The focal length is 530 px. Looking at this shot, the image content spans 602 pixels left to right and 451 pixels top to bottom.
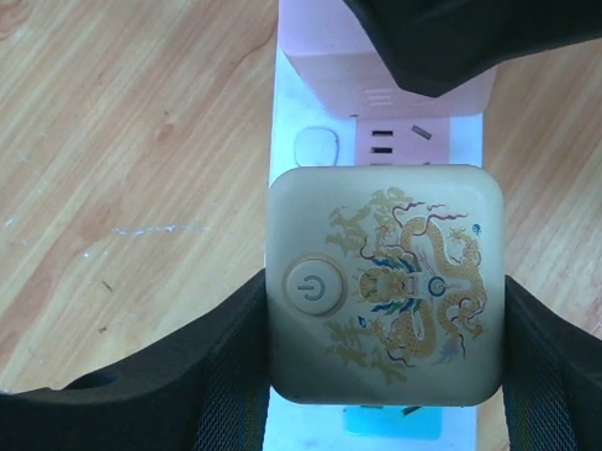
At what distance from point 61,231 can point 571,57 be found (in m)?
0.233

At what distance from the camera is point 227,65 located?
0.242 m

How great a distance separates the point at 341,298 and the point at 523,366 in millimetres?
43

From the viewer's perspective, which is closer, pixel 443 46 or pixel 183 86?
pixel 443 46

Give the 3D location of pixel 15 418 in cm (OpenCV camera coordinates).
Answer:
(-2.3, 1.6, 4.9)

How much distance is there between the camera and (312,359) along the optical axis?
12.5 centimetres

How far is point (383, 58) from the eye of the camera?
11.5 centimetres

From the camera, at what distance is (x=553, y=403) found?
8.1 cm

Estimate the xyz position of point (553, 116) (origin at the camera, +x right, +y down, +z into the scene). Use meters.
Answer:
(0.103, -0.045, 0.203)

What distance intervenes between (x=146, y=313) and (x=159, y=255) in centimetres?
2.5

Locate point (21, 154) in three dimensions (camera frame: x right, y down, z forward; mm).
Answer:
(-124, -32, 265)

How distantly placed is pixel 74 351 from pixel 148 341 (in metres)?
0.034

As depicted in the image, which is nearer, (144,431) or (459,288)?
(144,431)

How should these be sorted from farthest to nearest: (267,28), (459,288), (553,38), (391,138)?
(267,28) → (391,138) → (459,288) → (553,38)

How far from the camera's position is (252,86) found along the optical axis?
0.783 ft

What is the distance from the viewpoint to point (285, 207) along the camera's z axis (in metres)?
0.128

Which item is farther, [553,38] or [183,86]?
[183,86]

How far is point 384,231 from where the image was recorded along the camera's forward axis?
12.1 cm

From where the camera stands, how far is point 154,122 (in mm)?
249

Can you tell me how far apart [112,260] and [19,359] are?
60mm

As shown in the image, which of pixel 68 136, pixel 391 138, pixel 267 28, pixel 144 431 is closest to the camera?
pixel 144 431

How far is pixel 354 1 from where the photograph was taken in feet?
0.304

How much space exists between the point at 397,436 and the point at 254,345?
9.3 cm
